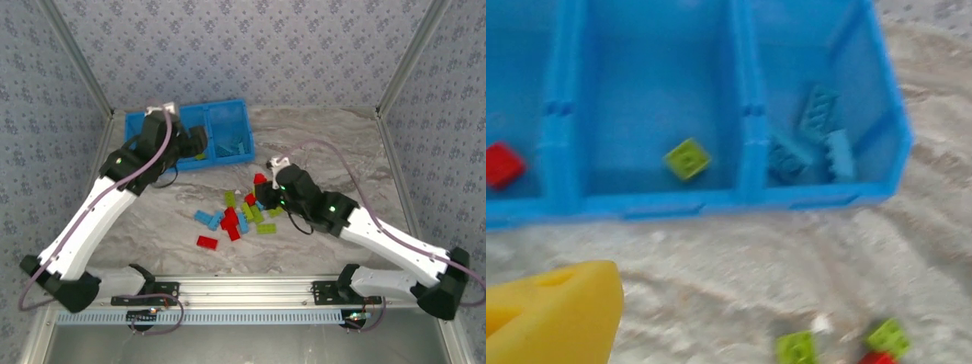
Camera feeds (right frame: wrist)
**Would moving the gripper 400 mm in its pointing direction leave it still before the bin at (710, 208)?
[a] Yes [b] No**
[b]

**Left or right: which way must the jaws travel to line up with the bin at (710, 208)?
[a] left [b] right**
[a]

